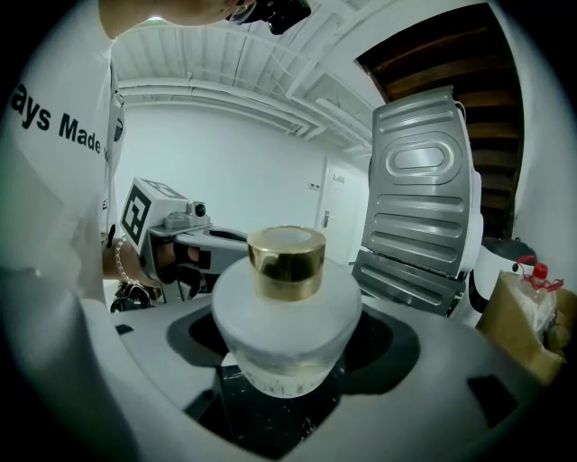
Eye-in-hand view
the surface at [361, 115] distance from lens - 141.3 centimetres.
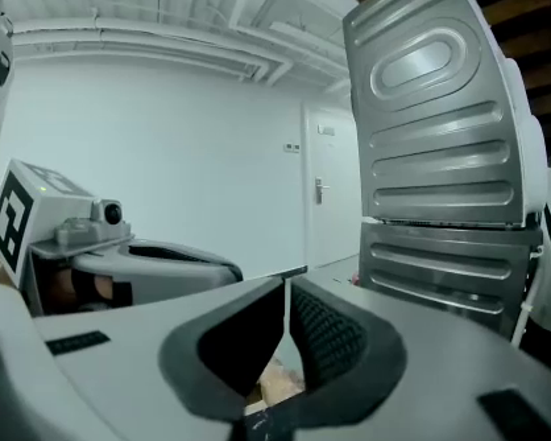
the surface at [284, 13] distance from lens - 114.9 centimetres.
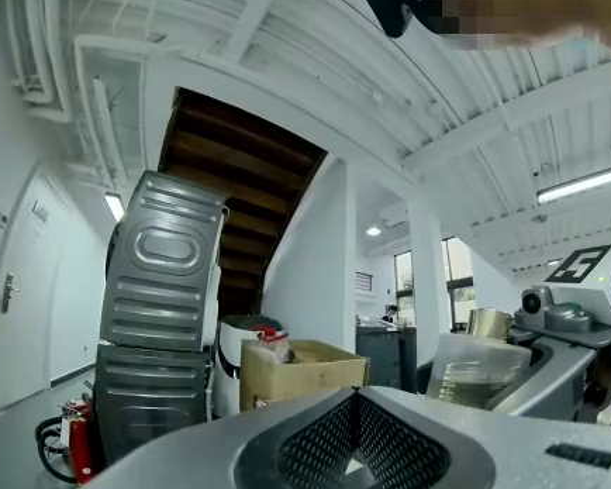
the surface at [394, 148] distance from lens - 185.1 centimetres.
